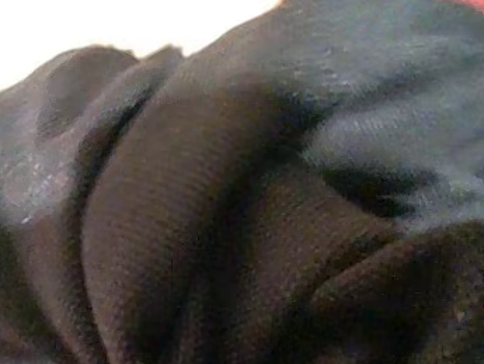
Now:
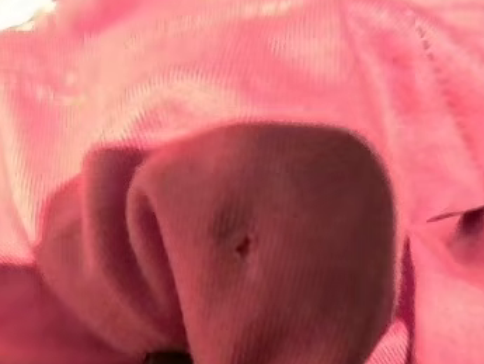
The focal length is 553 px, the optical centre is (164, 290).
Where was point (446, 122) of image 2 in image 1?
out of view
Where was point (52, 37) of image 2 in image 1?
out of view
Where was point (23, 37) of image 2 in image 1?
out of view
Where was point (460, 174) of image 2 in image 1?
out of view
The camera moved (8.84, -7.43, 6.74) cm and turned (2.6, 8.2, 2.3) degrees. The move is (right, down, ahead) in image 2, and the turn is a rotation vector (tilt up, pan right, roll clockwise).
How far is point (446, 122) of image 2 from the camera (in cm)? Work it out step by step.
Same point in image 1: out of view, so can't triangulate
Depth ≈ 13.9 cm
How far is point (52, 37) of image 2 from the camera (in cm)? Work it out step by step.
Same point in image 1: out of view, so can't triangulate
Depth ≈ 12.3 cm
